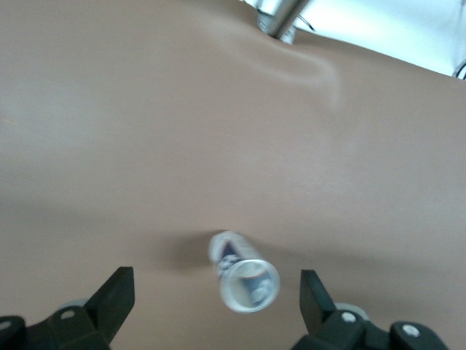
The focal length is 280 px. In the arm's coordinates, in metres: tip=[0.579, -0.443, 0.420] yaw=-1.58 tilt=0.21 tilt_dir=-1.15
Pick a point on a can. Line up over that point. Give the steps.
Can: at (238, 258)
Spot straight below the gripper: (192, 208)
Offset right in the picture: about 0.062 m
Offset up in the picture: about -0.058 m
Picture right, in the arm's axes = (cos(yaw), sin(yaw)) = (cos(-1.58), sin(-1.58)) = (-0.009, -1.000)
Picture up, in the arm's axes = (-sin(yaw), cos(yaw)) = (1.000, -0.009)
Move = offset right * picture right + offset up * picture up = 0.062 * (-0.009, -1.000) + (-0.058) * (1.000, -0.009) = (-0.059, -0.061) m
Goal = tip + move = (0.579, -0.443) + (-0.059, -0.061) = (0.520, -0.504) m
Length of the move = sqrt((-0.059)^2 + (-0.061)^2) = 0.085 m
Lined up before moving (within 0.02 m)? 0.085 >= 0.02, so no
